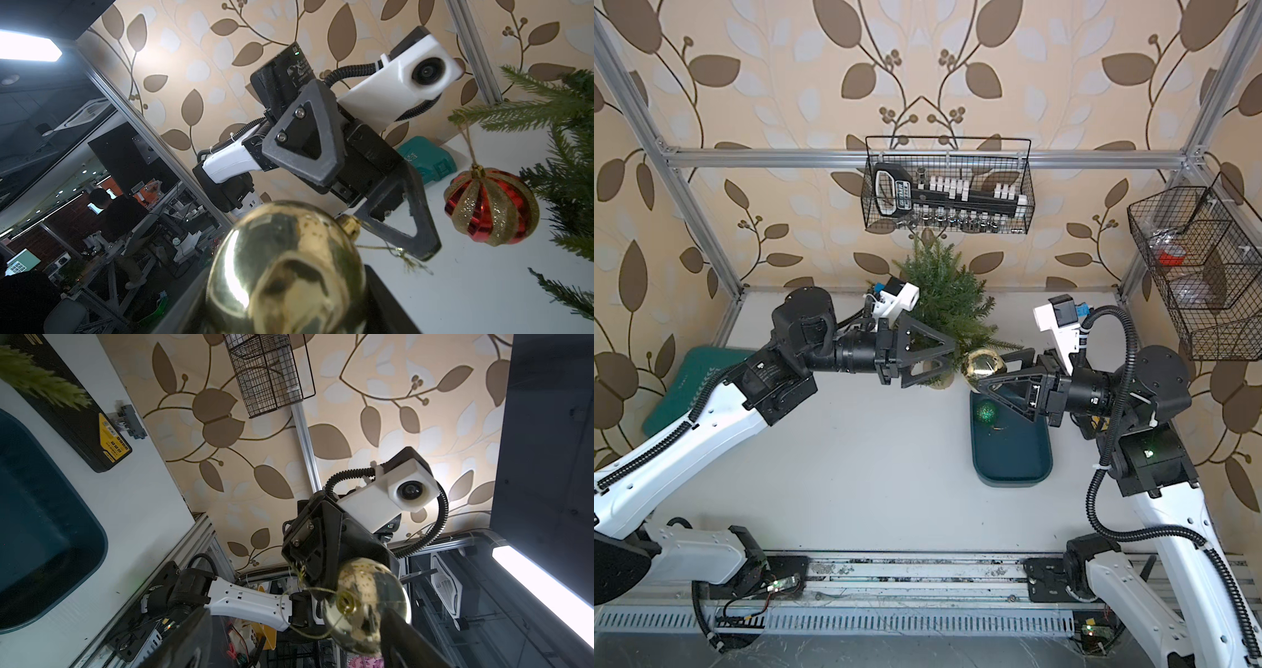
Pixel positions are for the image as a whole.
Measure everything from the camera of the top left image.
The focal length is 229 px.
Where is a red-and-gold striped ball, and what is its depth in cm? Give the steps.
Location: (490, 207)
Edge pixels: (480, 241), (502, 171)
Span in pixels = √((502 − 480)² + (241 − 171)²) = 73 px
Physical span ≈ 7.2 cm
Distance from the camera = focal length × physical span / span in pixels = 229 × 7.2 / 73 = 22.6 cm
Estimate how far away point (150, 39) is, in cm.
70.2
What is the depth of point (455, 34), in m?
0.75
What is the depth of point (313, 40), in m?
0.74
